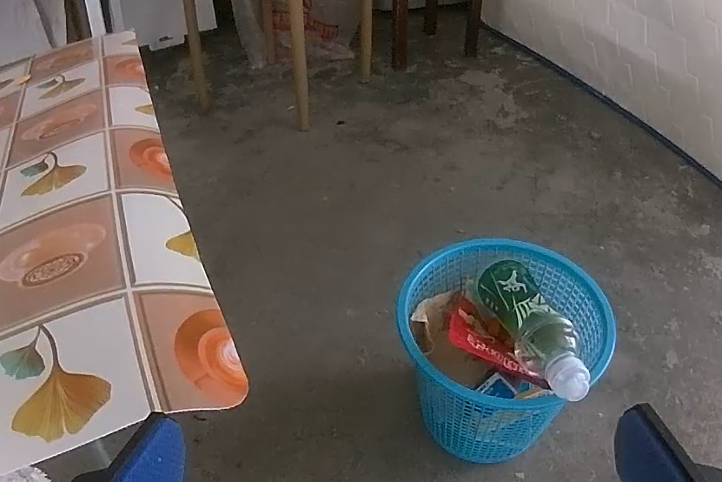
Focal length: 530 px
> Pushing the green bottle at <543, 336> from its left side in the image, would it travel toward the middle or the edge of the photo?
the edge
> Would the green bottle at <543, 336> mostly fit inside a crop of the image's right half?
yes
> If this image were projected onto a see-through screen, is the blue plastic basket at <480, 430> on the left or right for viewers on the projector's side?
right
